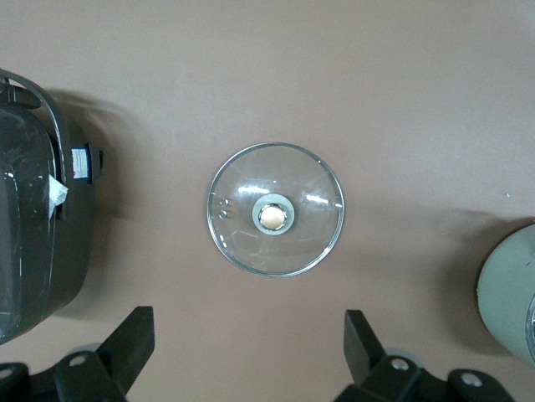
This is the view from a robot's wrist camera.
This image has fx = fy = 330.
the lid at <276, 200> along-axis distance ahead of gripper (inches)	15
the lid at <276, 200> lateral side vs the fingertips	right
Wrist-cam up/down from the gripper's centerline toward the lid at <276, 200>	up
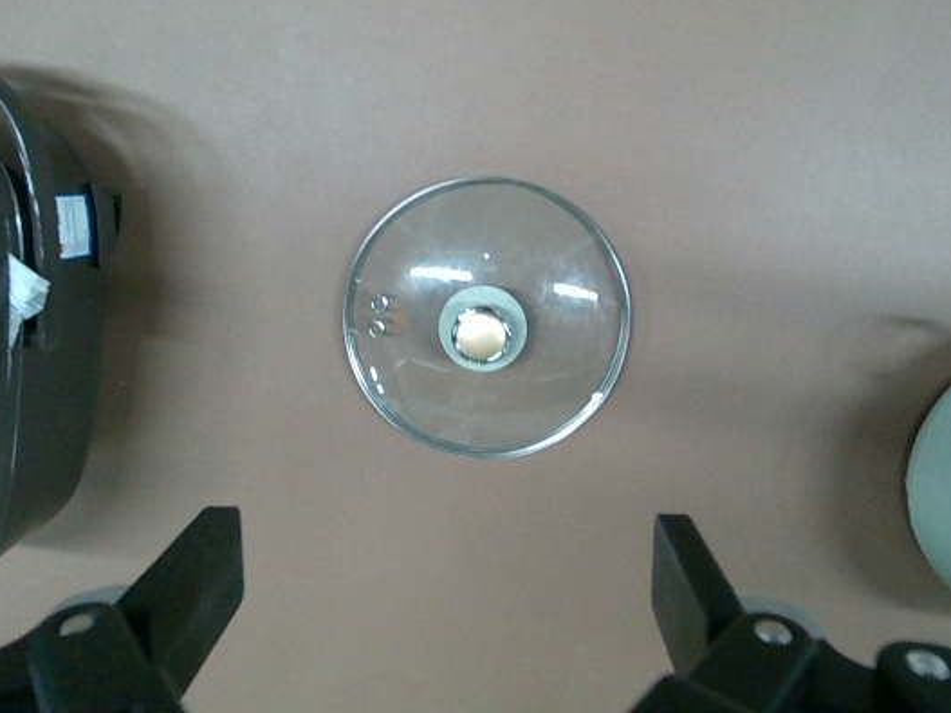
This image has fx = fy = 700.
the lid at <489, 307> along-axis distance ahead of gripper (inches)	15
Wrist-cam up/down from the gripper's centerline toward the lid at <489, 307>	up
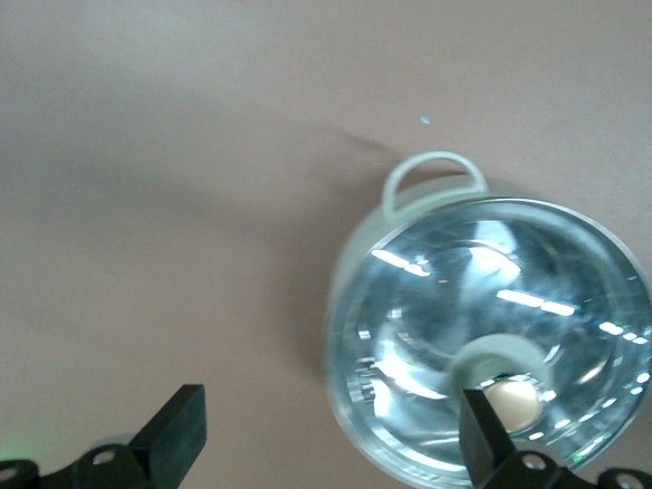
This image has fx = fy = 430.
the lid at <511, 298> along-axis distance ahead of gripper (inches)	9
